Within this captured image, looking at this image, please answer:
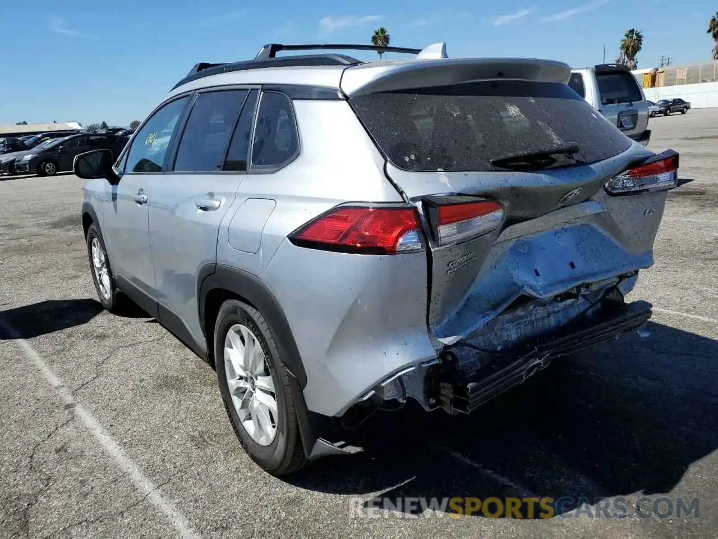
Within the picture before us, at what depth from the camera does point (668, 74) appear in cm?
7106

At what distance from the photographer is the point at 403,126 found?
248 centimetres

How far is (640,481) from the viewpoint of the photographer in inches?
108

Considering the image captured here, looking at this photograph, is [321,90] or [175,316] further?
[175,316]

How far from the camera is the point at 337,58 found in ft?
9.25

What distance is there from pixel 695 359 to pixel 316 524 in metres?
2.76

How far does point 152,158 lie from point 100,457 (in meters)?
2.00

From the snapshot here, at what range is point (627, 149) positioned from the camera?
3051 mm

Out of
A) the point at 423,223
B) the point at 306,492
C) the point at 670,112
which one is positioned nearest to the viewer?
the point at 423,223

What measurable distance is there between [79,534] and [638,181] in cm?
305

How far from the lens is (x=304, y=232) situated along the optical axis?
244 centimetres

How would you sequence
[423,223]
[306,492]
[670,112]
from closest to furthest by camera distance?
[423,223]
[306,492]
[670,112]

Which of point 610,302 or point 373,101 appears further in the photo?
point 610,302

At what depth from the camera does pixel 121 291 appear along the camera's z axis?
5.15 metres

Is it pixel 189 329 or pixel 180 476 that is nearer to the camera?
pixel 180 476

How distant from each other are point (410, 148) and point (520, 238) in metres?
0.62

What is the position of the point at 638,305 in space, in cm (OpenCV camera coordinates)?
(144, 18, 313)

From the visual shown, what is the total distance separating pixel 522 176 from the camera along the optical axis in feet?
8.21

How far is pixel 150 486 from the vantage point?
9.65 ft

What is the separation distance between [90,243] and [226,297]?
3.33 meters

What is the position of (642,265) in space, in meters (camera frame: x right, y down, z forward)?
(1.42, -0.02, 3.03)

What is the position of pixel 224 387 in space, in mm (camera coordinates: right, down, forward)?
(-717, 627, 3219)

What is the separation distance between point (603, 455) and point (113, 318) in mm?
4318
